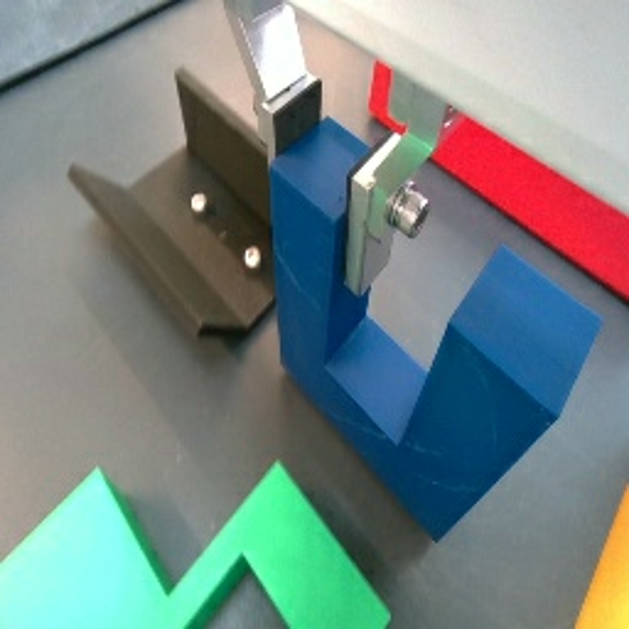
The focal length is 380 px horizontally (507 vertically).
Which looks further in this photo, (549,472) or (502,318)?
(549,472)

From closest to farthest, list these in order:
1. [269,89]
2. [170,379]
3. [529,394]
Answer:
[529,394]
[269,89]
[170,379]

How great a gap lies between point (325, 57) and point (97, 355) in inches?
10.62

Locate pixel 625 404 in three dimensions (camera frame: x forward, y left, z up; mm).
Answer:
(212, -177, -38)

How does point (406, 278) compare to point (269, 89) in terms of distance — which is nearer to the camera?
point (269, 89)

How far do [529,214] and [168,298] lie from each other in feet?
0.765

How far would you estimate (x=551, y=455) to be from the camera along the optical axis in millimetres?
198

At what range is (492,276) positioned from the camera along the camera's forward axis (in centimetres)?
11.3

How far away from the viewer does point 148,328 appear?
21.9cm

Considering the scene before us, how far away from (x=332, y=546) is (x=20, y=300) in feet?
0.680

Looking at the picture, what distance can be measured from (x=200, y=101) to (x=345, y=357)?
0.153 m

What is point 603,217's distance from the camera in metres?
0.227

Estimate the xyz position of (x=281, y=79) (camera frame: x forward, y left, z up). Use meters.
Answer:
(0.129, 0.009, 0.059)

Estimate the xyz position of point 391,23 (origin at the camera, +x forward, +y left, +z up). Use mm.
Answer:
(72, -16, 41)

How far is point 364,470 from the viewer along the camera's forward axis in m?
0.190

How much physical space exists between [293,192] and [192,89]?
0.145 metres

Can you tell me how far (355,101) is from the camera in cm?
32.0

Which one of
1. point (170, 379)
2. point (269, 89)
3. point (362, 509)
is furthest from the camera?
point (170, 379)

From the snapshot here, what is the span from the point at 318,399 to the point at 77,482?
0.120 m

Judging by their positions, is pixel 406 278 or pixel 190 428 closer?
pixel 190 428

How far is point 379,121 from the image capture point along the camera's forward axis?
30.9 centimetres

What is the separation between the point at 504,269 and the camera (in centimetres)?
11.4

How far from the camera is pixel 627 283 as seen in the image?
235mm
